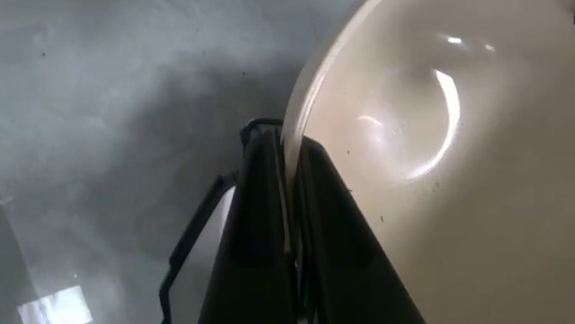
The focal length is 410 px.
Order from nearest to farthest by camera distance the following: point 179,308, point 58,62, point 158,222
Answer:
point 179,308
point 58,62
point 158,222

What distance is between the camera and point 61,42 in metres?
0.594

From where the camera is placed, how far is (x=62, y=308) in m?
0.675

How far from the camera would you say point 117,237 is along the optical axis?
663 mm

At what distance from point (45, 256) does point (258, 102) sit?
440 millimetres

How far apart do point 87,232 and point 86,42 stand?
0.308 meters

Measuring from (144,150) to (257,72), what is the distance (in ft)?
0.740

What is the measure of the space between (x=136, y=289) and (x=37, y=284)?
0.163 metres

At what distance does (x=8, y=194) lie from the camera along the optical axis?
0.611 m

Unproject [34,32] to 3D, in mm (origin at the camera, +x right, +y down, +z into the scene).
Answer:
(-386, -197, 585)

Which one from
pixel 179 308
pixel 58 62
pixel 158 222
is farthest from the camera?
pixel 158 222

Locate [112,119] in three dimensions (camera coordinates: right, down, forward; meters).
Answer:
(-0.281, -0.067, 0.628)

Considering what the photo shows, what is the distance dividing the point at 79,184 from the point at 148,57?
233 mm

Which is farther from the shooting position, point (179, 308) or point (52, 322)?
point (52, 322)

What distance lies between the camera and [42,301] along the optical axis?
665 millimetres

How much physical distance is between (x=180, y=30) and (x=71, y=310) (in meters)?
0.520

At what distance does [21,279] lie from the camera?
24.88 inches

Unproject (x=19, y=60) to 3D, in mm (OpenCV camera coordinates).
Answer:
(-410, -156, 585)

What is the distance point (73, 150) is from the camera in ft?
2.040

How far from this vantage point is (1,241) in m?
0.612

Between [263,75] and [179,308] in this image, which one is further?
[263,75]

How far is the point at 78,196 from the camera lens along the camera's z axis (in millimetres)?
636
